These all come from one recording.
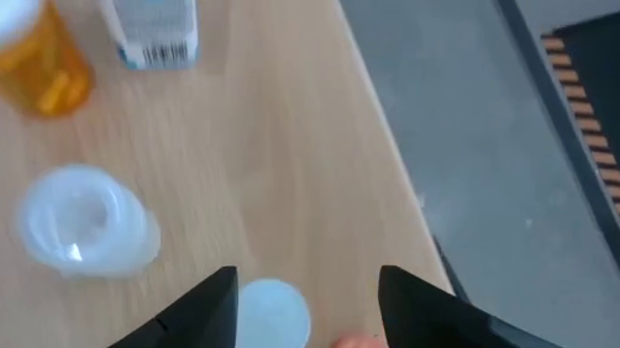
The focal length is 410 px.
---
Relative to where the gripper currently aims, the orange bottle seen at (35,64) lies 10 cm to the left and 6 cm up.
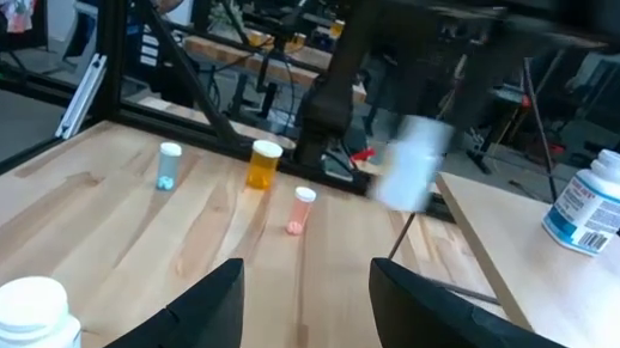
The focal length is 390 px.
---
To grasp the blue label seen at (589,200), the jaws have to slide right.
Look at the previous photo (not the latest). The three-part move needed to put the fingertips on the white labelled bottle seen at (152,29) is 6 cm to the left, 7 cm up and 9 cm forward.
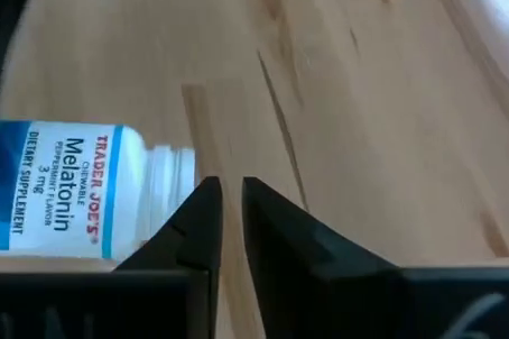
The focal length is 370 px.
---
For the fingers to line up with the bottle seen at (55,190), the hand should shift 6 cm to the left.
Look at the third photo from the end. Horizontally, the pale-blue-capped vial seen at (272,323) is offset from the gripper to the left.
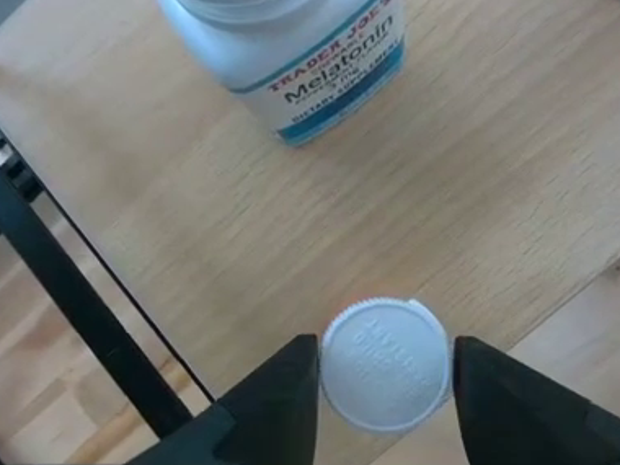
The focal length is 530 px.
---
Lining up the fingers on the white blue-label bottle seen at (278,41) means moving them 2 cm to the left and 6 cm up.
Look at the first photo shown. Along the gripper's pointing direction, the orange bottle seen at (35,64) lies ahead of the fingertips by 6 cm.
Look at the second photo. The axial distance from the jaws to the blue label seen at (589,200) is 21 cm.
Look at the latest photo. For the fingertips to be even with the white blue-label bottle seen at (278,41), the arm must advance 2 cm.
